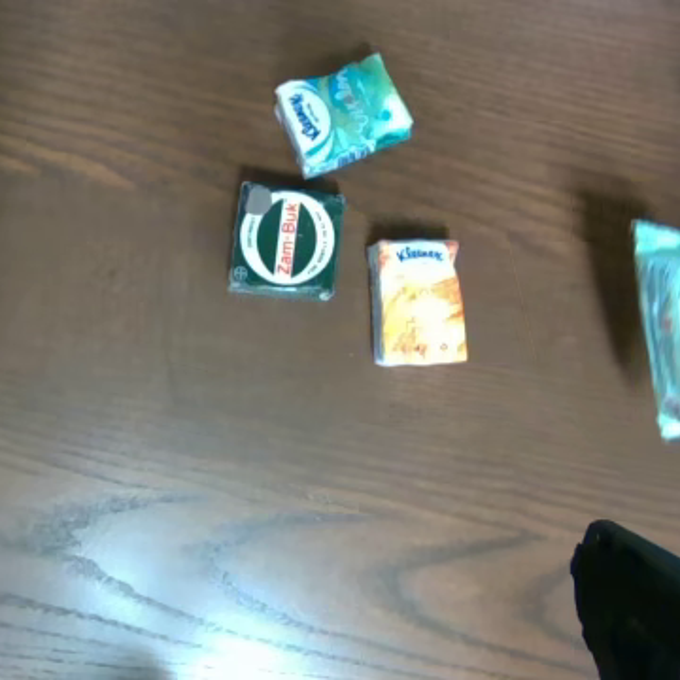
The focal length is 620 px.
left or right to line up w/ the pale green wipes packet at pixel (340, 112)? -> right
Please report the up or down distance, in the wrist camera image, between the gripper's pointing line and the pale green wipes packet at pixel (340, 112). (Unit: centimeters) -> 3.5 cm up
